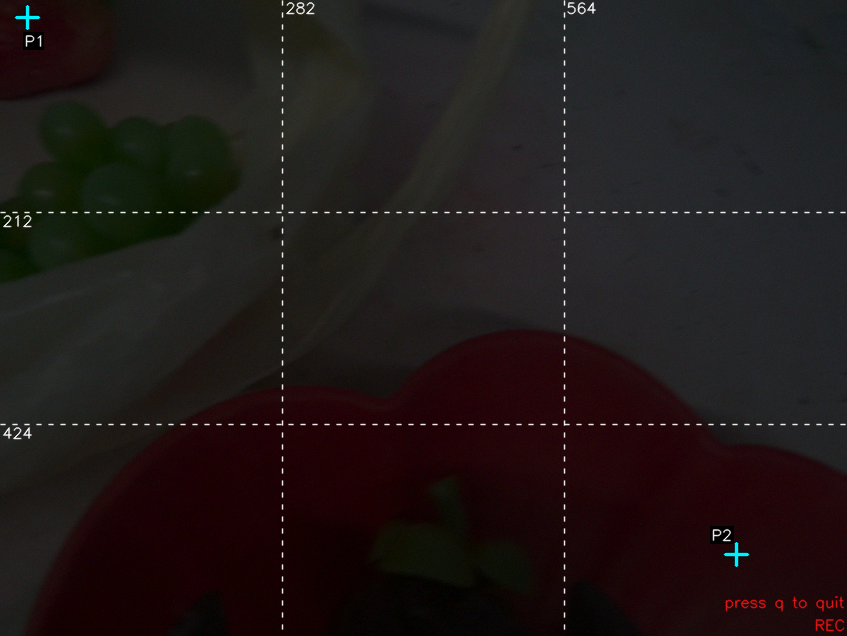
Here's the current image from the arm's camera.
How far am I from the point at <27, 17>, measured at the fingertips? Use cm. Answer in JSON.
{"result_cm": 23.6}
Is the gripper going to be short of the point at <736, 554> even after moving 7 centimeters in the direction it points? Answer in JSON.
{"result": false}
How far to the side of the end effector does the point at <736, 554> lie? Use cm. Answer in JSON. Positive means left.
{"left_cm": -9.7}
